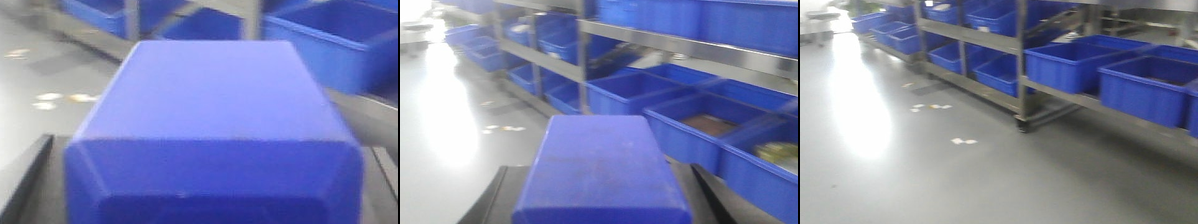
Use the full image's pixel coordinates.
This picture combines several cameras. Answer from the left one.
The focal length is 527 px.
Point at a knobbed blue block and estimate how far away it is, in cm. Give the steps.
Location: (210, 193)
Opposite edges: (66, 192), (361, 192)
Apparent size = 361 − 66 = 295 px
Actual size ≈ 4.3 cm
Distance = focal length × actual size ÷ apparent size = 527 × 4.3 ÷ 295 = 7.7 cm
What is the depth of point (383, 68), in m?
1.561
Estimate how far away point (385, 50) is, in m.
1.527
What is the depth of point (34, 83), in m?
2.251
